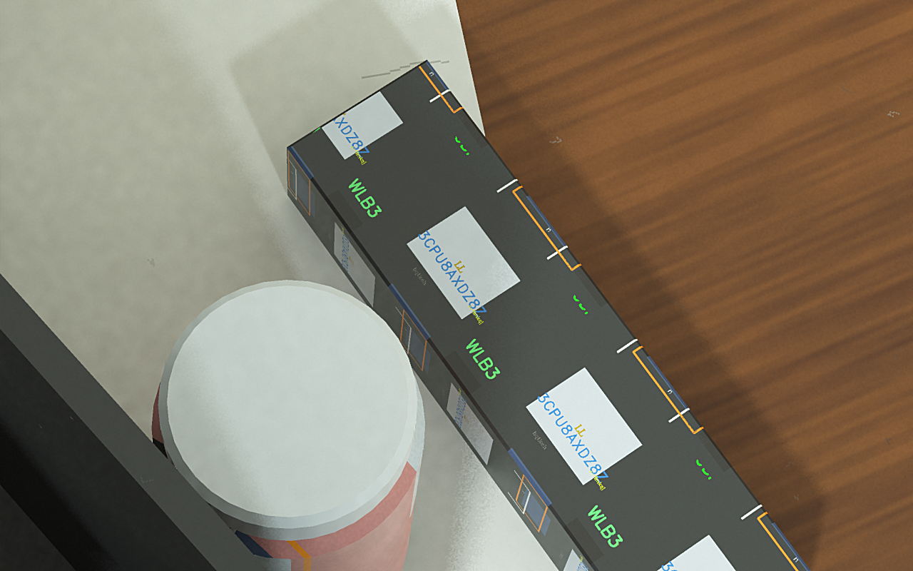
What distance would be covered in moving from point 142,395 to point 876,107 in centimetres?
21.8

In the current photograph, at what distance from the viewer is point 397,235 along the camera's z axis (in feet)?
2.197

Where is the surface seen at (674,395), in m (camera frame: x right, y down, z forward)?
(0.055, 0.028, 0.660)

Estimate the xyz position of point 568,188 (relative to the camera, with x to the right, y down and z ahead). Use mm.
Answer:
(30, -27, 718)

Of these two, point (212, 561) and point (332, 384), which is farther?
point (332, 384)

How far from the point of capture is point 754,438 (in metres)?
0.697

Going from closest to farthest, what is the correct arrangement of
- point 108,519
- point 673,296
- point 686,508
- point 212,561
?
point 212,561 → point 108,519 → point 686,508 → point 673,296

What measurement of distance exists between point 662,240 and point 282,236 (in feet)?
0.338

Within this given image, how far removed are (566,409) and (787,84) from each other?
0.430 ft

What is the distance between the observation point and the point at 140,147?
71.3 cm

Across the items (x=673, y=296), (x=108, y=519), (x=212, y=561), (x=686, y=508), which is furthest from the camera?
(x=673, y=296)

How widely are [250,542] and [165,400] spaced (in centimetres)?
3.7

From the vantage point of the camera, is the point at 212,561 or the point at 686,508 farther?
the point at 686,508

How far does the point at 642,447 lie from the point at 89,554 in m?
0.140

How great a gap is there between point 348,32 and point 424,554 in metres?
0.149

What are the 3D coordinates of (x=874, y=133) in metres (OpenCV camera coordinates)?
(0.116, -0.042, 0.728)

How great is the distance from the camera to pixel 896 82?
73.3cm

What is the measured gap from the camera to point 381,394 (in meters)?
0.563

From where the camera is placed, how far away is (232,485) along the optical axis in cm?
55.5

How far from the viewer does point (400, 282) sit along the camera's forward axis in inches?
26.20

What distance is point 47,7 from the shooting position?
0.724 meters

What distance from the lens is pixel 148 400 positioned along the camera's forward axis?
0.690 metres

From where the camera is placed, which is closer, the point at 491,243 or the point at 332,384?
the point at 332,384
